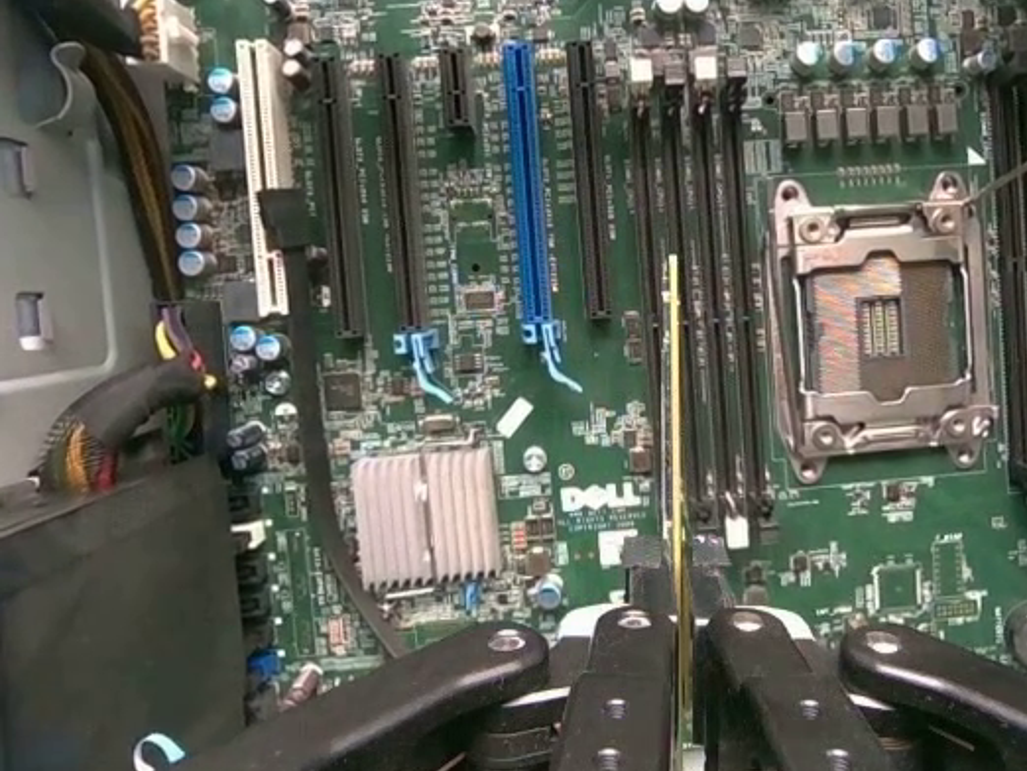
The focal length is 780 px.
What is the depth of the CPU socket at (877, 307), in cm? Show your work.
Physical size: about 8.3 cm
Opposite edges: (870, 205), (887, 448)
Apparent size = sqrt((887 - 870)^2 + (448 - 205)^2) = 244 px
Depth = focal length * physical size / apparent size = 780 * 8.3 / 244 = 26.5 cm
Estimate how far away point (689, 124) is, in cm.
25.9
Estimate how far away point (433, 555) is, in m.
0.253
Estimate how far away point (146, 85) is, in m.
0.240
